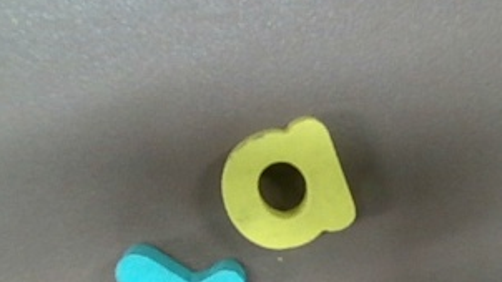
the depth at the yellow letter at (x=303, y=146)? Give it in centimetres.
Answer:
approx. 13.1 centimetres
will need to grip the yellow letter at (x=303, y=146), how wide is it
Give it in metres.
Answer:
approx. 0.025 metres
